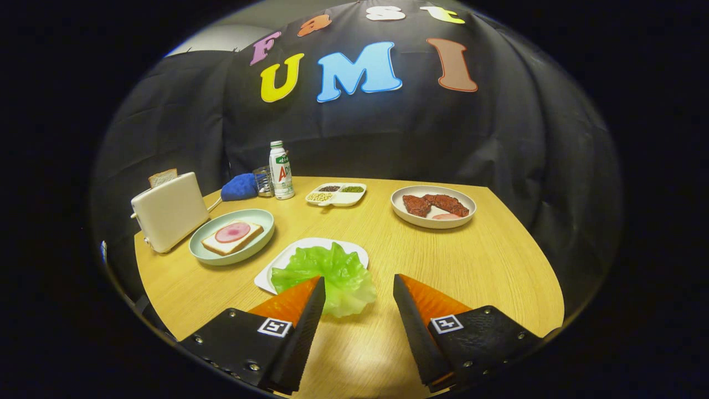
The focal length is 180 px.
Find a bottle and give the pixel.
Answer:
(281, 170)

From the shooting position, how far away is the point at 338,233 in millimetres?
350

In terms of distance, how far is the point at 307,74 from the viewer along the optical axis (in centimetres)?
57.7

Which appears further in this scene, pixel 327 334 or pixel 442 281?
pixel 442 281

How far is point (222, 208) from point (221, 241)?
0.985 feet

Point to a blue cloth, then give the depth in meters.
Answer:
[239,187], 0.539 meters

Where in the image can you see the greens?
[338,274]

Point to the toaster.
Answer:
(169, 216)

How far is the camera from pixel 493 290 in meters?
0.17

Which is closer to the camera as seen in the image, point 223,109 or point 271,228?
point 271,228

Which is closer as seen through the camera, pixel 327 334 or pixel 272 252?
pixel 327 334

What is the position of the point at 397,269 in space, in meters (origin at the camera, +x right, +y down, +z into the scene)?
(0.054, 0.103, 0.243)

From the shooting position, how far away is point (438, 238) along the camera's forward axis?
312mm

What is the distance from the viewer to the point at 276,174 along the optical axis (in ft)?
1.65

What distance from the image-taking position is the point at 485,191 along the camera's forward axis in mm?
515

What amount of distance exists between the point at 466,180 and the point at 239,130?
123.7cm

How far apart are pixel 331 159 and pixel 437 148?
419 mm

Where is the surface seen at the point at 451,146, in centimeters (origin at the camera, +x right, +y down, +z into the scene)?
(32.5, -24.8, 55.7)

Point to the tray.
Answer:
[285,256]

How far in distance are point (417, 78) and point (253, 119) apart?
854 millimetres

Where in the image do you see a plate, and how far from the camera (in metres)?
(260, 219), 0.372 metres

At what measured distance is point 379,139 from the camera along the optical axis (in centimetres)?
62.2

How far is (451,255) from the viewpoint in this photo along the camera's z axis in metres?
0.26
